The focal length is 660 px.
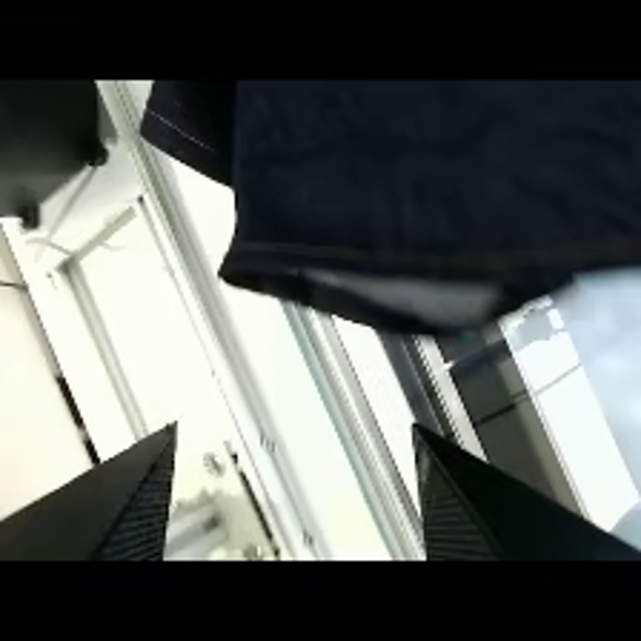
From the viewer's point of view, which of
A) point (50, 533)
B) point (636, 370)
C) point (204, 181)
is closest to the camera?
point (50, 533)

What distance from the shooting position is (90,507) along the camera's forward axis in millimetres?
116

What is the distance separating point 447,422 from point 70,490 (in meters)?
0.258

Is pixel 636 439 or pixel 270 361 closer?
pixel 636 439

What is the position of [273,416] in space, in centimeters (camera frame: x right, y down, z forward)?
(-0.3, 4.0, 43.7)

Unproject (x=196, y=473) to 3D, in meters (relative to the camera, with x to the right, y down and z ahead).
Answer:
(-0.063, 0.089, 0.498)

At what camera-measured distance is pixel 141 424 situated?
530 millimetres

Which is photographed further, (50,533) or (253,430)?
(253,430)

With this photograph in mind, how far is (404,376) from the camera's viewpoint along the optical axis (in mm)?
358

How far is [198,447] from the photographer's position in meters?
0.490

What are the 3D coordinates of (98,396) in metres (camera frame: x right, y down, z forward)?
(-0.153, 0.034, 0.557)

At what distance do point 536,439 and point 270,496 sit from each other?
0.191 meters

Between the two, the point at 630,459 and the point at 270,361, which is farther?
the point at 270,361

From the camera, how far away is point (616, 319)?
283mm

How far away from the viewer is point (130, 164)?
445mm

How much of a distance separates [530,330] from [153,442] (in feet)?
0.711

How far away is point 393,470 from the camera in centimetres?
38.3

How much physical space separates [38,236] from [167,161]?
0.168 metres

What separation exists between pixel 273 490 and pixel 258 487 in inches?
0.53

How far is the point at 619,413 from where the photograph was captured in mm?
292

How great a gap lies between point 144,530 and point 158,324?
357 mm

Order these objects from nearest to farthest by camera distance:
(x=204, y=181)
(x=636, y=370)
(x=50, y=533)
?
(x=50, y=533)
(x=636, y=370)
(x=204, y=181)

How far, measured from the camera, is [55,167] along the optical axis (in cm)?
46.0
